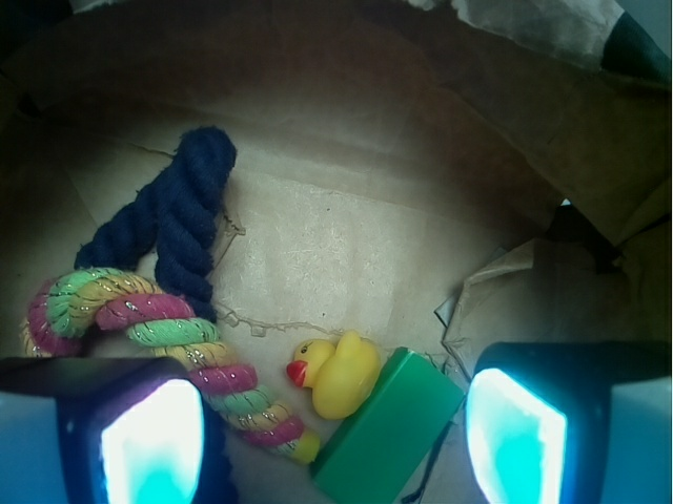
The duck measures 3 centimetres across.
The distance from the duck located at x=342, y=373 to the green block located at x=380, y=445 is 3 centimetres.
